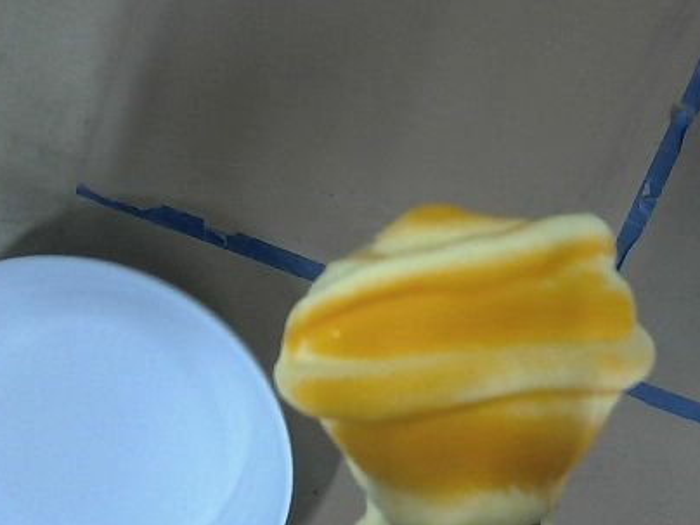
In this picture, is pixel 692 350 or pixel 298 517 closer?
pixel 692 350

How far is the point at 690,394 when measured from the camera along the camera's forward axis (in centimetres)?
39.4

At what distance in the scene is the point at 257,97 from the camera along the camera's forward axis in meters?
0.365

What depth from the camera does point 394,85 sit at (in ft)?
1.183

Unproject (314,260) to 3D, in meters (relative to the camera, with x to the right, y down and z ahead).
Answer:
(-0.017, -0.001, 0.385)

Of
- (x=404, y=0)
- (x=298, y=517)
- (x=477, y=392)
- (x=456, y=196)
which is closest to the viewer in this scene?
(x=477, y=392)

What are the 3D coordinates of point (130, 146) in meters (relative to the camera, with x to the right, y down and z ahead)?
(-0.100, -0.053, 0.374)

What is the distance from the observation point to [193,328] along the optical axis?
38.2 cm

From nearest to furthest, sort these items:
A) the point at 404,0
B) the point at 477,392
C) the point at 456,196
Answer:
the point at 477,392 < the point at 404,0 < the point at 456,196

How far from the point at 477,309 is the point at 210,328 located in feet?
0.899

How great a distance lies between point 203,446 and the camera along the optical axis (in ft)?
1.344

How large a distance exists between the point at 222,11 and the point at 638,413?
10.89 inches

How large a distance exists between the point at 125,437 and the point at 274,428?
0.246 feet

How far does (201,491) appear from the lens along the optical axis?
41.7 centimetres

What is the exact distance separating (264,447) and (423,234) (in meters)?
0.295

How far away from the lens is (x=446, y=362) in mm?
118

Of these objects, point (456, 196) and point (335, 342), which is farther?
point (456, 196)

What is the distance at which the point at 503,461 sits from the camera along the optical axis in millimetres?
120

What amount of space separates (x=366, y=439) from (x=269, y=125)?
265mm

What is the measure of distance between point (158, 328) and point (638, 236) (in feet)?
0.756

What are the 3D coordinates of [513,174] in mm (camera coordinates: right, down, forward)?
(76, -41, 369)

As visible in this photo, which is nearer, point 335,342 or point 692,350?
point 335,342

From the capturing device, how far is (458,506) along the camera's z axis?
121 millimetres
